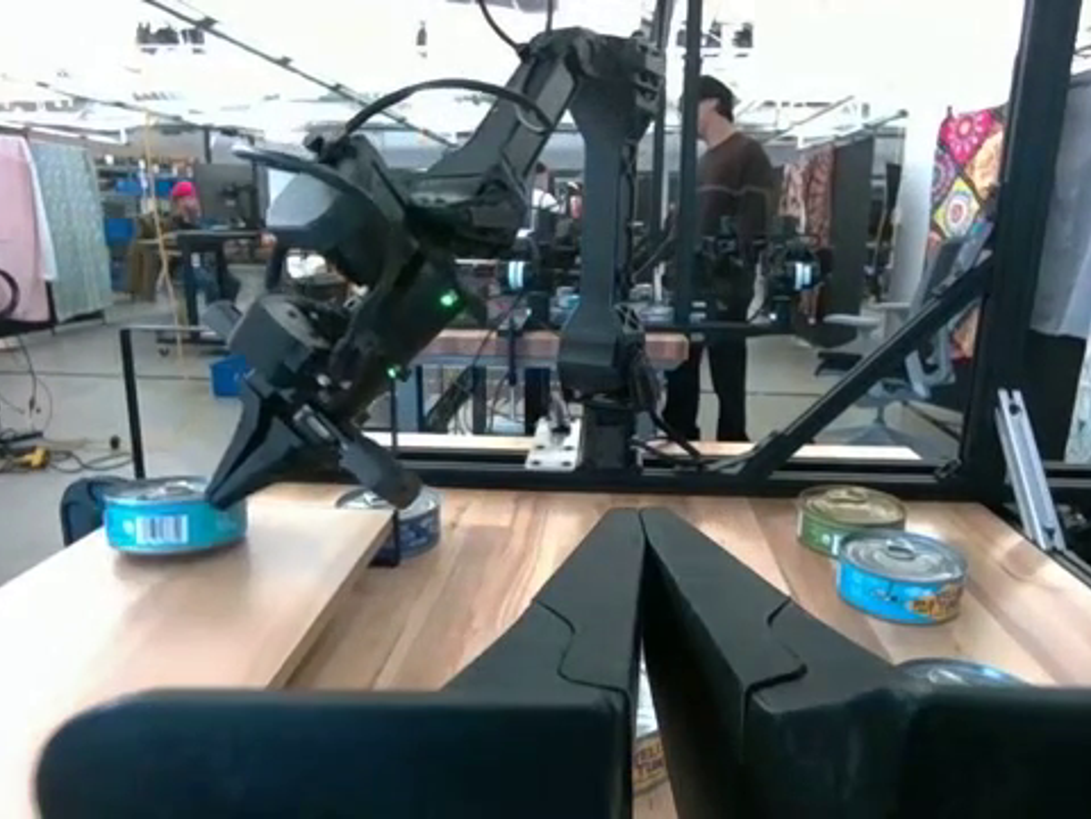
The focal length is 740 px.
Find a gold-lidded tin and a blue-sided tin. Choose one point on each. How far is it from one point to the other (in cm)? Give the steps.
Gold-lidded tin: pixel (842, 510), depth ~ 60.3 cm
Blue-sided tin: pixel (903, 572), depth ~ 49.4 cm
Offset across the image ~ 2.8 cm
Depth offset = 60.3 - 49.4 = 10.9 cm
Total distance = sqrt(offset across the image**2 + depth offset**2) = sqrt(2.8**2 + 10.9**2) = 11.3 cm
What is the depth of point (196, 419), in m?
3.706
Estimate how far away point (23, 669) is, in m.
0.352
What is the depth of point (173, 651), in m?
0.372
